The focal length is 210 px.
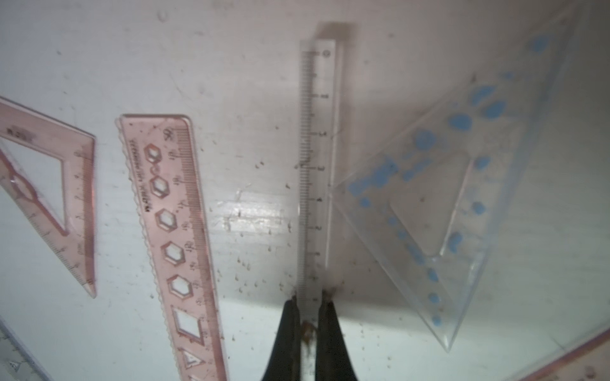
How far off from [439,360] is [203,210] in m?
0.125

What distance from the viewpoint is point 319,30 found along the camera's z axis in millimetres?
68

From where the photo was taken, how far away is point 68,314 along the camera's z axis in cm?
12.6

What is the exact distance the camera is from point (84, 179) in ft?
0.316

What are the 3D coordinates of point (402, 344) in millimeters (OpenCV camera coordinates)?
(45, 68, 100)

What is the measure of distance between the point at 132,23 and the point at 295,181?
0.076m

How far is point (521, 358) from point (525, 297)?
0.031 meters

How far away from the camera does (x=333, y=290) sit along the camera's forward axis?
0.096m

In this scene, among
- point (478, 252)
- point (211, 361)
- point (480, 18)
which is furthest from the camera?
point (211, 361)

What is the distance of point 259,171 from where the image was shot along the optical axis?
0.084 m

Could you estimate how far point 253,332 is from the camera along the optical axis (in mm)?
110

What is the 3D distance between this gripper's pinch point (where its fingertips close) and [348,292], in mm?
20

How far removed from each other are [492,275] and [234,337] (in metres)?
0.122

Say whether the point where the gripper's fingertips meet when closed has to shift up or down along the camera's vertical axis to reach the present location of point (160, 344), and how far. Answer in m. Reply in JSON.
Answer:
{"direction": "down", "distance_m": 0.033}

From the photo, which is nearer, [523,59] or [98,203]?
[523,59]

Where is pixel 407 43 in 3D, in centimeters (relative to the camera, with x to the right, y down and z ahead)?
(3.2, -4.2, 6.6)

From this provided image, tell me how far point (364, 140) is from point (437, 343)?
0.092 metres

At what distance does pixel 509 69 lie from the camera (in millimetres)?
65

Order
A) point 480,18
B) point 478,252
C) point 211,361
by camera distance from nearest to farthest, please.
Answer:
1. point 480,18
2. point 478,252
3. point 211,361

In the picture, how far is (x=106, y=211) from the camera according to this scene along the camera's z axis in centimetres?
10.0

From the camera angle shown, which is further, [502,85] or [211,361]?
[211,361]

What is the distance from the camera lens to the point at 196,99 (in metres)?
0.079

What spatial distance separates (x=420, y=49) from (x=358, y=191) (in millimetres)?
47

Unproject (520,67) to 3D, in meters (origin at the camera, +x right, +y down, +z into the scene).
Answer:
(0.065, -0.034, 0.064)

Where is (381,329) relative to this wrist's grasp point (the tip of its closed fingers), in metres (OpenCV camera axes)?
(0.034, 0.010, 0.004)

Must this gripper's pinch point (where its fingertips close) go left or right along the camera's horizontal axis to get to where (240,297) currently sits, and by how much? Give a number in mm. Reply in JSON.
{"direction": "left", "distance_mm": 32}
